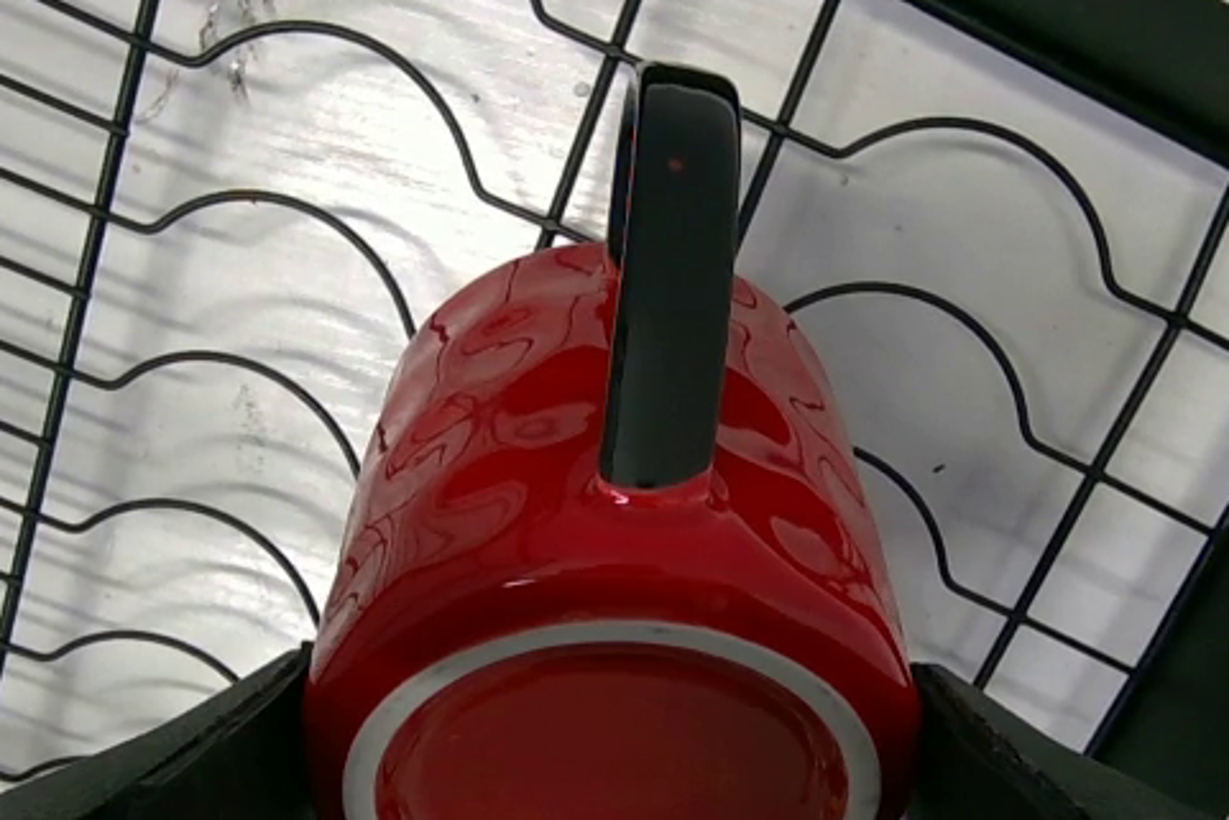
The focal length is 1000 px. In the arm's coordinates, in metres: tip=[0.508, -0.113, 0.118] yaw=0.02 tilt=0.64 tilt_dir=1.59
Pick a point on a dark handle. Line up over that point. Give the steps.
Dark handle: pixel (673, 300)
Going straight down, the gripper lands at: (623, 679)
Gap right in the image ≈ 0.007 m
Gap up in the image ≈ 0.055 m
Image right, in the arm's axes = (cos(yaw), sin(yaw)) = (cos(0.02), sin(0.02)) = (1.000, 0.020)
Image up, in the arm's axes = (-sin(yaw), cos(yaw)) = (-0.020, 1.000)
Move = gap right * image right + gap up * image up = 0.007 * (1.000, 0.020) + 0.055 * (-0.020, 1.000) = (0.006, 0.055) m
Target = tip + move = (0.508, -0.113) + (0.006, 0.055) = (0.514, -0.058) m
Length of the move = sqrt(0.006^2 + 0.055^2) = 0.055 m
Already lined up (within 0.02 m)? 0.055 >= 0.02, so no
